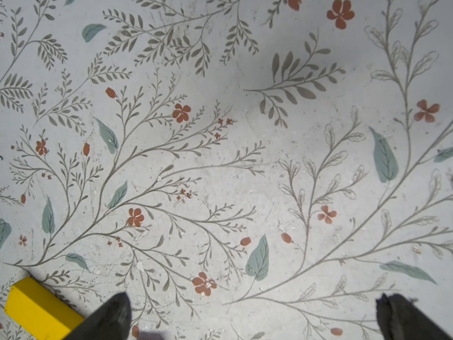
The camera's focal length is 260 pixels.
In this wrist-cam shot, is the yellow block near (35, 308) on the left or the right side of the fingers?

left

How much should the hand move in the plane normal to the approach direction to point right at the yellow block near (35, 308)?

left by 19.5 cm and down by 11.7 cm

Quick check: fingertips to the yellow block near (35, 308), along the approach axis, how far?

8.1 cm

